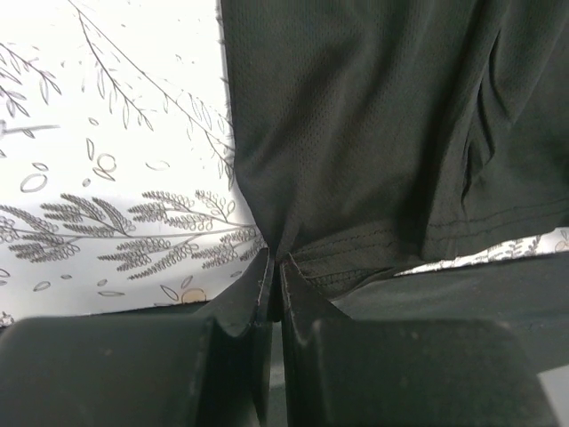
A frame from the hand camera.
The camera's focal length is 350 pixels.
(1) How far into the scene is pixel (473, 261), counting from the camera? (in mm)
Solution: 204 millimetres.
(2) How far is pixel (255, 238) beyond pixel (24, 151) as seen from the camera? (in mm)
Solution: By about 41 millimetres.
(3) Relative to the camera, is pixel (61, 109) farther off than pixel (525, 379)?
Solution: yes
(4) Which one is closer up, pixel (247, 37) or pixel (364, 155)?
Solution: That's pixel (247, 37).
